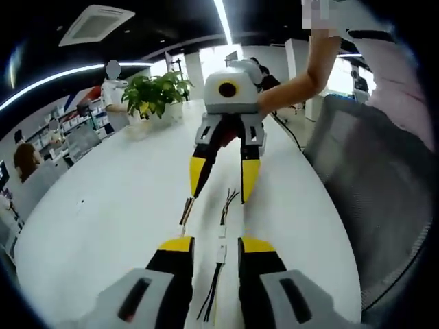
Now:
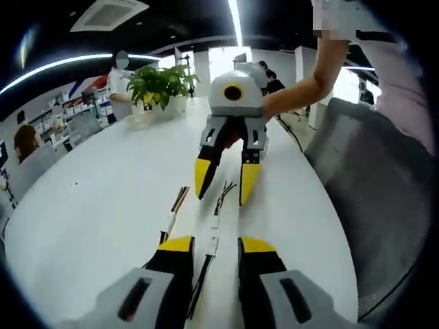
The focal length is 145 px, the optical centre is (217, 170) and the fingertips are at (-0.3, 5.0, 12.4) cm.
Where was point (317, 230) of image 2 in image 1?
[318, 229]
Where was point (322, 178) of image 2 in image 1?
[321, 176]
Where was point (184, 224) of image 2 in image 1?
[191, 232]
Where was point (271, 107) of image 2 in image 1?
[267, 104]
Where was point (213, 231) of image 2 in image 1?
[220, 240]
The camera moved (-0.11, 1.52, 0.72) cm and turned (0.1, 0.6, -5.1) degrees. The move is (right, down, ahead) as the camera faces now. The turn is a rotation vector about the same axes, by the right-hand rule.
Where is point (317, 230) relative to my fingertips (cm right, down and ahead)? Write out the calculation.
In image 1: (318, 229)
Lens distortion: too large to triangulate
Estimated depth ≈ 14.7 cm
Right of the camera ≈ 13.4 cm
Down from the camera ≈ 8.1 cm
From the fingertips = (right, down, depth) - fingertips = (13.4, 8.1, 14.7) - (-0.3, 5.0, 12.4) = (13.7, 3.1, 2.3) cm
Between the fingers? no
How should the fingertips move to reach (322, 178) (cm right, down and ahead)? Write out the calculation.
In image 1: (321, 176)
Lens distortion: too large to triangulate
Estimated depth ≈ 25.6 cm
Right of the camera ≈ 22.7 cm
Down from the camera ≈ 1.9 cm
From the fingertips = (right, down, depth) - fingertips = (22.7, 1.9, 25.6) - (-0.3, 5.0, 12.4) = (23.0, -3.1, 13.2) cm
Between the fingers? no
